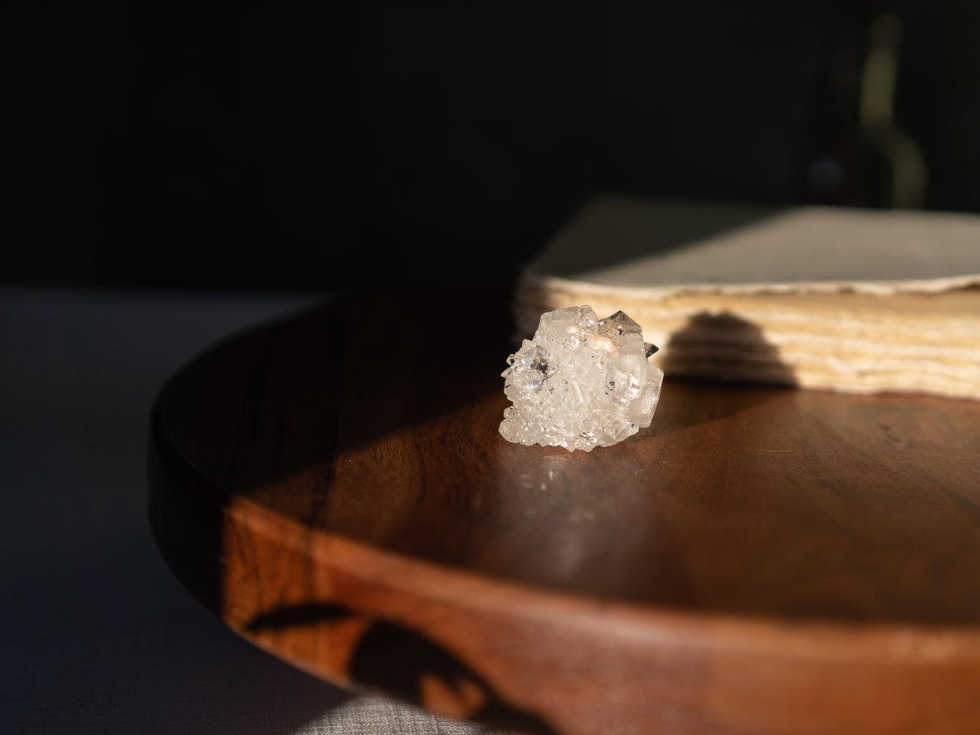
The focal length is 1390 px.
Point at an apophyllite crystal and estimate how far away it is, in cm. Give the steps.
Position in the image: (581, 382)
Endpoints: (500, 423), (654, 350)
Size in the image = √((654 - 500)² + (423 - 350)²) = 170 px
Physical size ≈ 4.0 cm
Distance = focal length × physical size / size in the image = 1390 × 4.0 / 170 = 32.7 cm
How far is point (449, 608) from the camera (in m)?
0.254
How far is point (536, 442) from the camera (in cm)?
32.6
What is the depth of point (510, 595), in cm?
25.3
